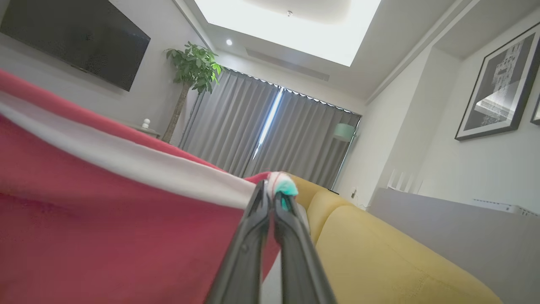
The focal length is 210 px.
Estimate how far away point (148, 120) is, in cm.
289.9
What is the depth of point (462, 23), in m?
1.387
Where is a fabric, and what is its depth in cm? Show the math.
Location: (231, 111)
Edge pixels: (194, 106), (260, 132)
Apparent span = sqrt((260 - 194)^2 + (132 - 106)^2) = 71 px
Real span: about 138.6 cm
Distance = focal length * real span / apparent span = 210 * 138.6 / 71 = 409.9 cm
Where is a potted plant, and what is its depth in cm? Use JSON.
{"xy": [195, 66], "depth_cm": 306.1}
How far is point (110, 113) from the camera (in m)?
2.395
